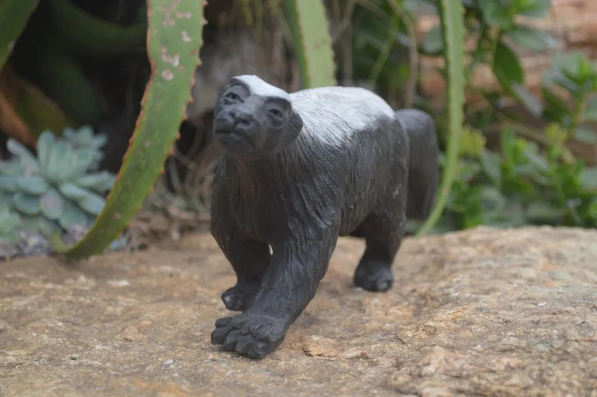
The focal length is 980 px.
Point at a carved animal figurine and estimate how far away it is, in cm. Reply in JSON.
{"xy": [308, 197], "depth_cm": 39.6}
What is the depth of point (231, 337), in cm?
38.5
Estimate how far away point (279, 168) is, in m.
0.388
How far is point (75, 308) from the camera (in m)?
0.442
